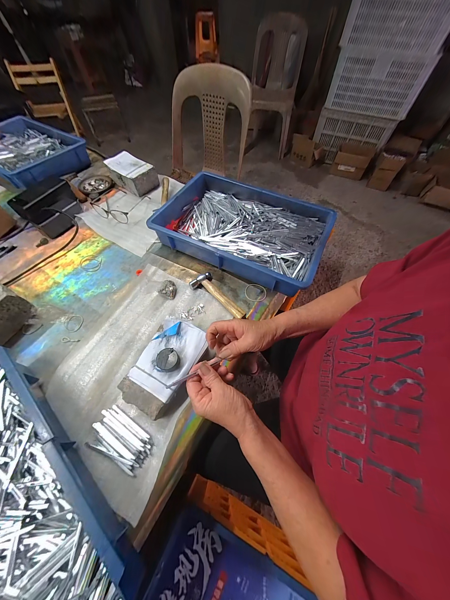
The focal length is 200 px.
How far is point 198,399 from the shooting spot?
282 millimetres

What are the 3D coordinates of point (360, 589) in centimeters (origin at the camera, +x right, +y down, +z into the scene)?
(11.8, 25.1, 17.3)

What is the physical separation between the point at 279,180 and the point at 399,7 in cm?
81.6

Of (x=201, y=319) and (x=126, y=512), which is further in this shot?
(x=201, y=319)

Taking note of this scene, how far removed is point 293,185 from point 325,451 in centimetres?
163.7

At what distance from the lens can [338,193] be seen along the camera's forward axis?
1.421 meters

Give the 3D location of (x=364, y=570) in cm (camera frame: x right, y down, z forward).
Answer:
(12.3, 23.9, 17.6)

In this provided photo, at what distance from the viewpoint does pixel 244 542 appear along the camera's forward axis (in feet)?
1.439

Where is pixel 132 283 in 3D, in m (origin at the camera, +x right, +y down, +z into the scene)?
(-0.233, -0.043, 0.503)

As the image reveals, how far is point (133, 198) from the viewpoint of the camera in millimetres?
670

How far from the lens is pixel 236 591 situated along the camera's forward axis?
1.370ft

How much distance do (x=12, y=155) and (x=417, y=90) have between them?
76.73 inches

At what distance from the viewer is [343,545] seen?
200 millimetres

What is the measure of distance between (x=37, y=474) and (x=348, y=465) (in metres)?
0.416

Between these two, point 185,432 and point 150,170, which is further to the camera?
point 150,170

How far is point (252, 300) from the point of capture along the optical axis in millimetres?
485

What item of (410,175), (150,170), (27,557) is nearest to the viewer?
(27,557)

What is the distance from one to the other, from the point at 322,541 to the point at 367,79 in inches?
73.73

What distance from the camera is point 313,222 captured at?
54.6cm

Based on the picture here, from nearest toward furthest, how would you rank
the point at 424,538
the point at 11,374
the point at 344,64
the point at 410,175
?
the point at 424,538, the point at 11,374, the point at 344,64, the point at 410,175

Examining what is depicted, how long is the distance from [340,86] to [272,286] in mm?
1539

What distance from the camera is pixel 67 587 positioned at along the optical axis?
0.785 feet
